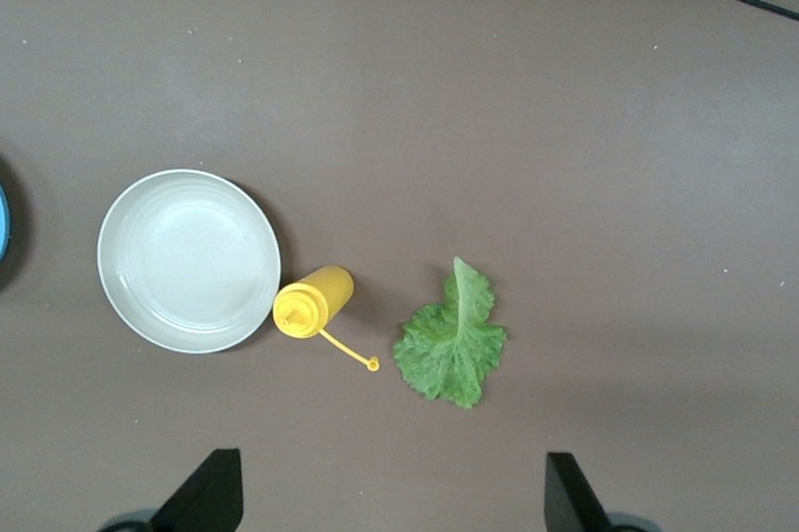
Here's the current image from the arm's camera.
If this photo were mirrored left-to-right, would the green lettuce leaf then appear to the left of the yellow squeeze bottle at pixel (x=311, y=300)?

yes

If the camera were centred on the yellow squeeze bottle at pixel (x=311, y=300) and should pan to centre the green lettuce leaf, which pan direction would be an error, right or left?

left

